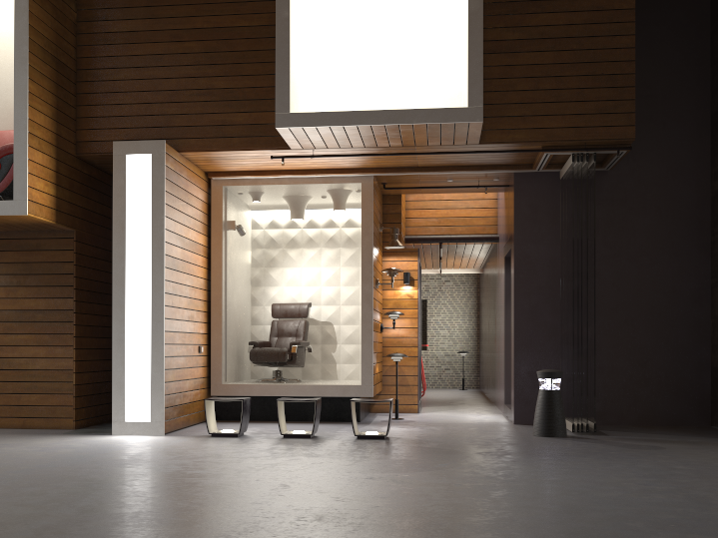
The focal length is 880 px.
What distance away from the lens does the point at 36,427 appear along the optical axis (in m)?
9.66

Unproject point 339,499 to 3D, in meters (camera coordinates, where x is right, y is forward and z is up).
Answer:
(-0.12, 5.25, -1.39)

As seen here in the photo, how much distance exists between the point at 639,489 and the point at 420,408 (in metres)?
7.63

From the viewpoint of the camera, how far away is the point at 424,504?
5100 mm

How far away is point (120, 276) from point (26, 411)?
2.00m

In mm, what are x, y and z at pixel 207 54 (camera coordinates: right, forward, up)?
(-1666, 9856, 2340)

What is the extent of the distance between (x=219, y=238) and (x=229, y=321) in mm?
1090

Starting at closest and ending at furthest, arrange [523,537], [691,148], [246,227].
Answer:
1. [523,537]
2. [691,148]
3. [246,227]

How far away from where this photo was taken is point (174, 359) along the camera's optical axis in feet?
31.0

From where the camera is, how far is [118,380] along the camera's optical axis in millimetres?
9125

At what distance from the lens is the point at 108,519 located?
4576mm

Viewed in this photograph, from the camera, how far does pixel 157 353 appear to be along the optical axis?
29.9 feet

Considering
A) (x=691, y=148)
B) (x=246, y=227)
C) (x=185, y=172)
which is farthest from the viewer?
(x=246, y=227)

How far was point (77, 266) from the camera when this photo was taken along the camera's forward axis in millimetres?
9835

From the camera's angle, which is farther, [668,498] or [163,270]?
[163,270]

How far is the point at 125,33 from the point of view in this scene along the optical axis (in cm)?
996

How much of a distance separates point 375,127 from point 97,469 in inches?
167

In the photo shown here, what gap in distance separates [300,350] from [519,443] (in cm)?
391

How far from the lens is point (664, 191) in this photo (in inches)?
420

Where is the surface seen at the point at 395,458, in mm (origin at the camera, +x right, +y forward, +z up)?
(306, 7235, -1570)

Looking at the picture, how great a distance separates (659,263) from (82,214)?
6725 millimetres

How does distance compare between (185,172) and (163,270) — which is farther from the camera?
(185,172)

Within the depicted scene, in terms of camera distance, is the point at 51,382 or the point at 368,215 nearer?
the point at 51,382
